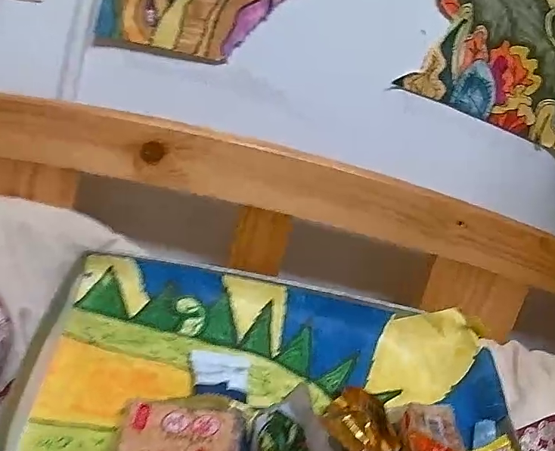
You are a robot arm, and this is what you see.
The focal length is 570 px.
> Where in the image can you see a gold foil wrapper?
(361, 424)
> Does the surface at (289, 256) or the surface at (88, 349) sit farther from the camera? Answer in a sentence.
The surface at (289, 256) is more distant.
